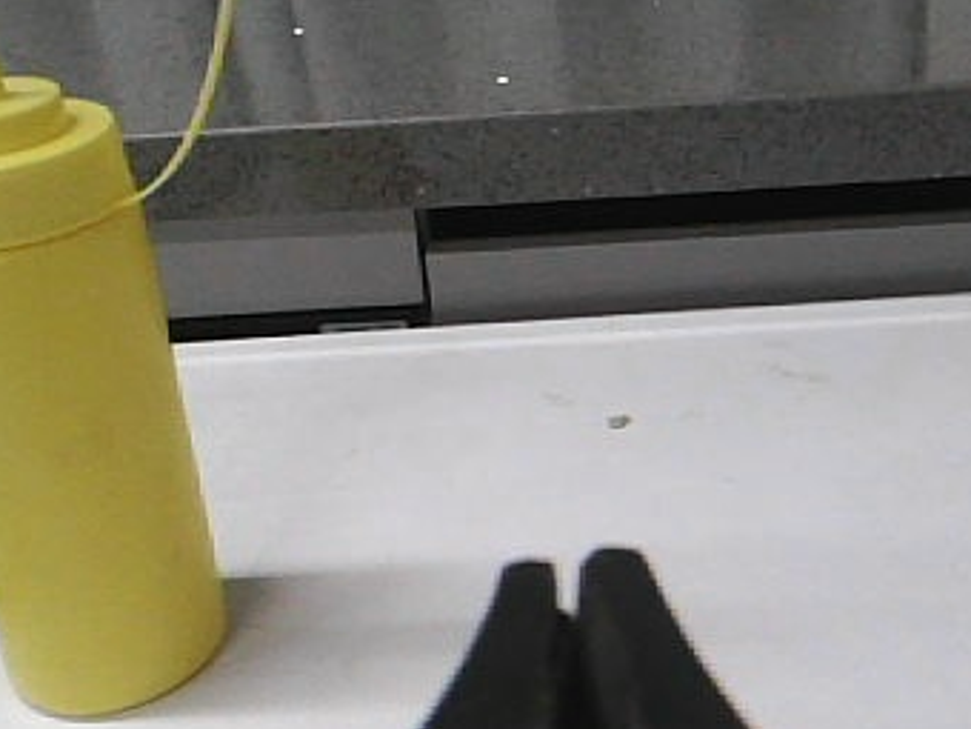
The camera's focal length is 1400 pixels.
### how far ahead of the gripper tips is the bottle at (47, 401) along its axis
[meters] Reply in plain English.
Measured along the approach axis, the fingertips are short of the bottle at (47, 401) by 0.222 m.

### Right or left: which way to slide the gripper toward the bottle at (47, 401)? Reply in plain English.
The bottle at (47, 401) lies to the gripper's left.

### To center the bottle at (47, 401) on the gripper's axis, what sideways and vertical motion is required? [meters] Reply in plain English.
The alignment correction needed for the bottle at (47, 401) in the end effector's frame is 0.136 m to the left and 0.082 m down.

